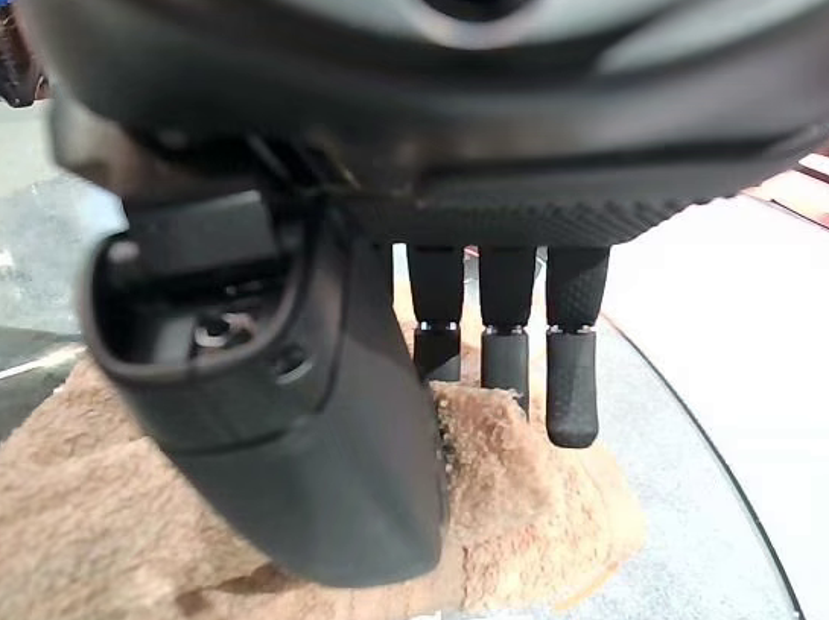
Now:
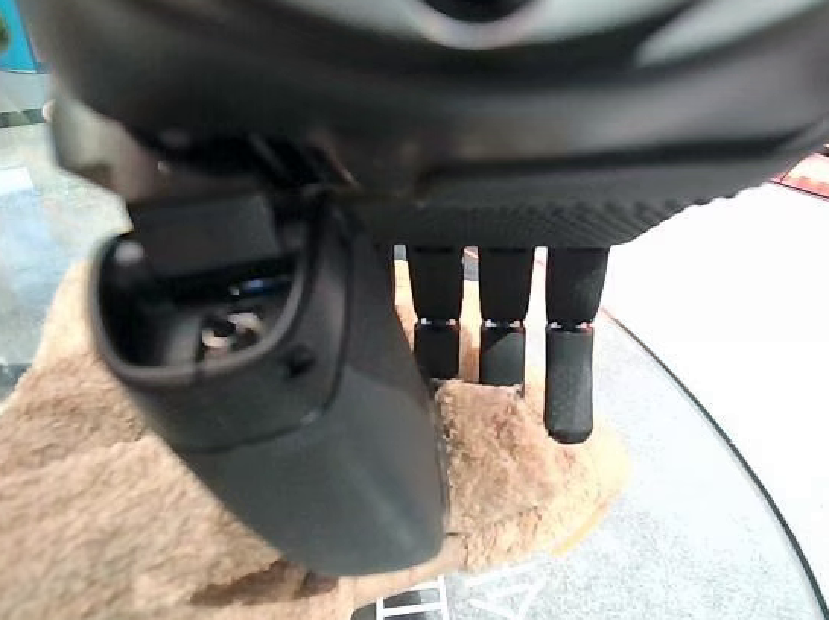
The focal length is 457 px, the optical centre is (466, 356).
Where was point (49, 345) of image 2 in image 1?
hidden
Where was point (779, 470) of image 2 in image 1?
[812, 543]
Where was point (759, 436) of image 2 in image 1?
[796, 504]
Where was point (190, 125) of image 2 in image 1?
on the gripper
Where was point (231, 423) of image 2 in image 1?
on the gripper
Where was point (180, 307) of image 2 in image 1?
on the gripper
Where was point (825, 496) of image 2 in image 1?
out of view
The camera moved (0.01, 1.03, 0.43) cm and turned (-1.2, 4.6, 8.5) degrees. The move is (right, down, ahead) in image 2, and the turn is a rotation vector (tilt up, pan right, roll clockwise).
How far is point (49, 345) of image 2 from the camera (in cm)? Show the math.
Same point in image 1: hidden, so can't triangulate
Depth ≈ 14.1 cm
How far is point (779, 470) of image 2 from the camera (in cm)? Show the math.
Same point in image 1: (812, 543)
Lens distortion: small
Without the rotation = (812, 543) rotated by (1.2, -4.6, -8.5) degrees = (777, 475)
Disparity in y = 475 - 470 = 5 px, too small to triangulate
Depth ≈ 75.5 cm
